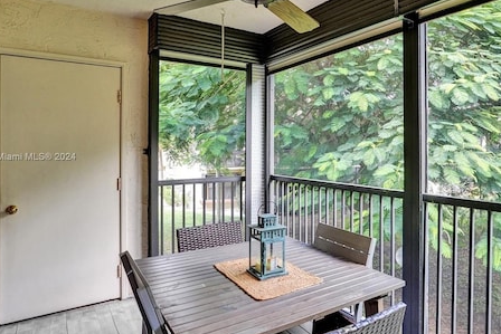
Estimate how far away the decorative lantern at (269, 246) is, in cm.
169.5
